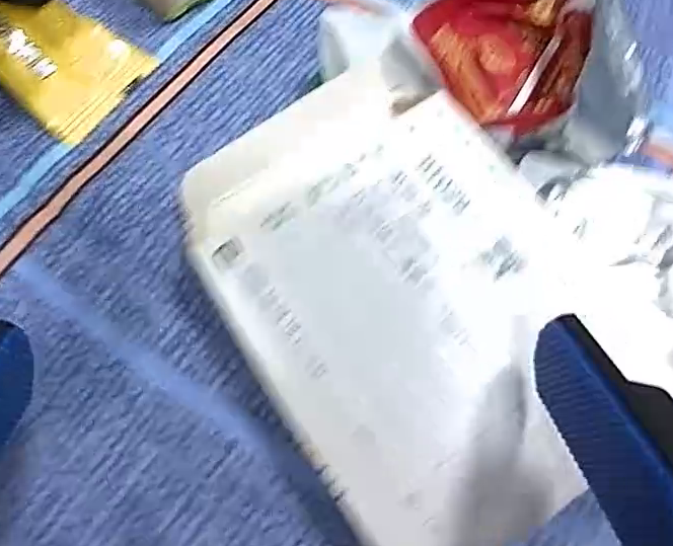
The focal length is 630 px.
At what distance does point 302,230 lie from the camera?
0.472 feet

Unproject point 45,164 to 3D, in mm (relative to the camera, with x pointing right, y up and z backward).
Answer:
(-91, 31, -179)

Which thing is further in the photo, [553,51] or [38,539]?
[553,51]

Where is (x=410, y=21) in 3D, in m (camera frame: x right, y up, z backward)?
(0.023, 0.073, -0.173)

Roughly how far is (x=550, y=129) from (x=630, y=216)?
0.036 m

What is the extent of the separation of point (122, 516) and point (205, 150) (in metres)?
0.109

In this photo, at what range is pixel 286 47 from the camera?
207 mm

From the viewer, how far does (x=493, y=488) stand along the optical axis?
0.126 meters

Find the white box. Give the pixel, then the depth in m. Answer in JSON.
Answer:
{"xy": [387, 334], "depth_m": 0.136}

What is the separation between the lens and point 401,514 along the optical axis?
0.409 feet

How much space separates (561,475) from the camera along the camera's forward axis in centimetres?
12.5

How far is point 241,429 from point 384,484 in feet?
0.136

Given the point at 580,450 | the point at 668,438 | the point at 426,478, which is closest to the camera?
the point at 668,438

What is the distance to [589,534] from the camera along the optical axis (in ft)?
0.468

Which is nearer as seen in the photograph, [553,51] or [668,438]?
[668,438]

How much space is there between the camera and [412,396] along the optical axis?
132mm

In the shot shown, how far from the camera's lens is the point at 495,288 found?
0.135m

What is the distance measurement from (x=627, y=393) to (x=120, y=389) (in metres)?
0.118
